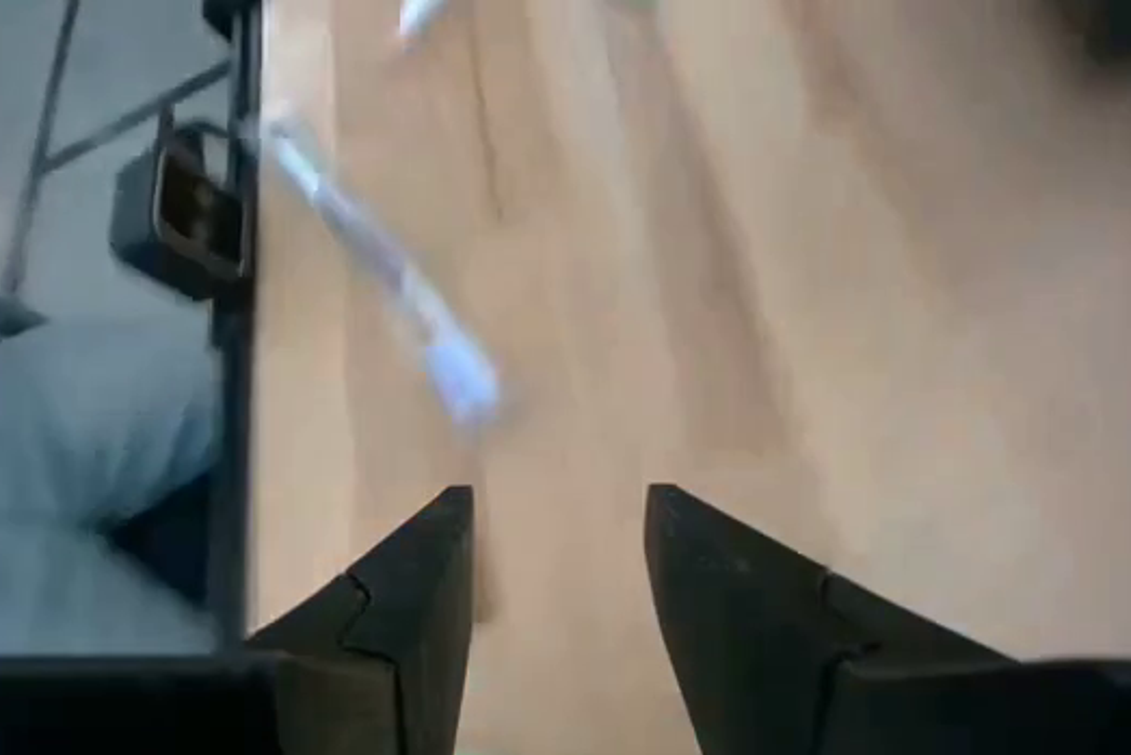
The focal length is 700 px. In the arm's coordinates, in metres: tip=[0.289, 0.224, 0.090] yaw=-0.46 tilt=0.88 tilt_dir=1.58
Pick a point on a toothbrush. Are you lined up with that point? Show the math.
Toothbrush: at (459, 366)
Going straight down, the gripper lands at: (691, 579)
Gap right in the image ≈ -0.063 m
Gap up in the image ≈ 0.068 m
Image right, in the arm's axes = (cos(yaw), sin(yaw)) = (cos(-0.46), sin(-0.46)) = (0.896, -0.444)
Image up, in the arm's axes = (-sin(yaw), cos(yaw)) = (0.444, 0.896)
Move = gap right * image right + gap up * image up = -0.063 * (0.896, -0.444) + 0.068 * (0.444, 0.896) = (-0.026, 0.089) m
Goal = tip + move = (0.289, 0.224) + (-0.026, 0.089) = (0.263, 0.313) m
Length of the move = sqrt((-0.026)^2 + 0.089^2) = 0.093 m
Lined up (within 0.02 m)? 0.093 >= 0.02, so no
